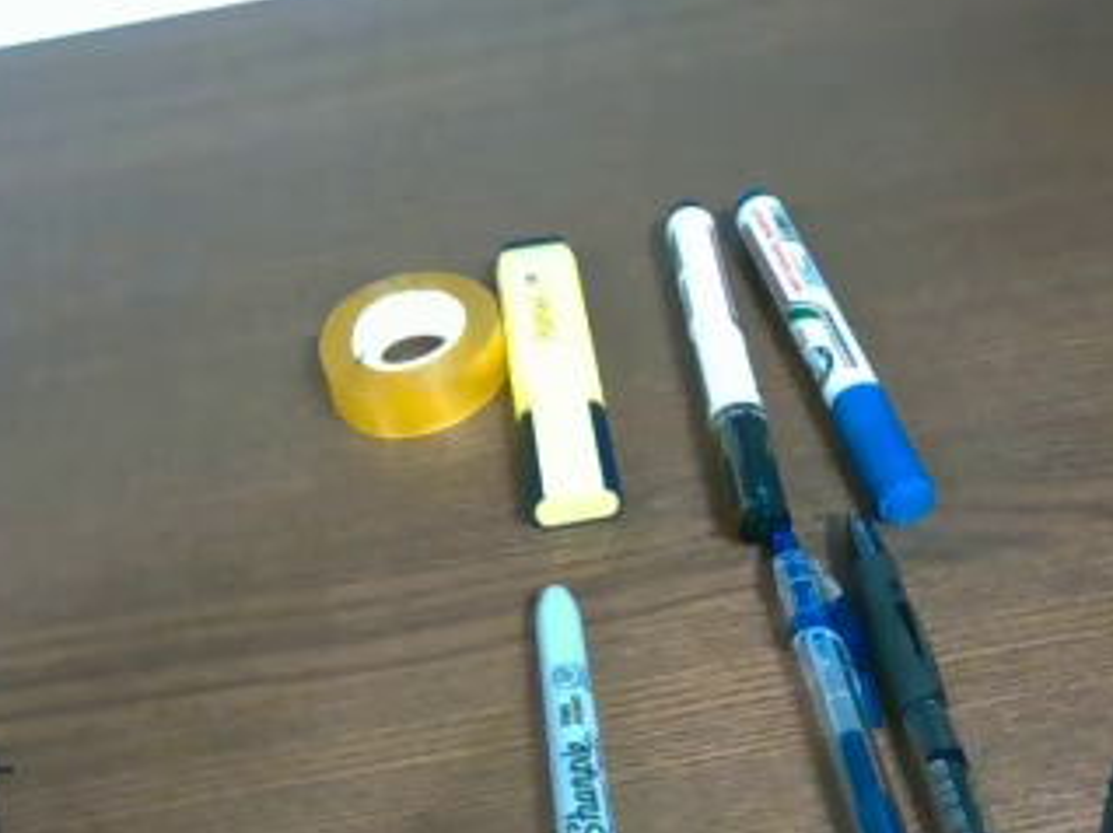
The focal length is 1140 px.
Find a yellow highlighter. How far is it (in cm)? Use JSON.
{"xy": [575, 491], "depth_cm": 29.2}
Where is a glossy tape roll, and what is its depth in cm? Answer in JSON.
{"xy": [411, 334], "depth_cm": 34.8}
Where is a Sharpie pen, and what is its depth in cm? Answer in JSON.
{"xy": [691, 229], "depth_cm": 36.6}
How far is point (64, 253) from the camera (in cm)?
42.6
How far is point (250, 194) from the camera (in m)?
0.44
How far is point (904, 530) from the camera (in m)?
0.29
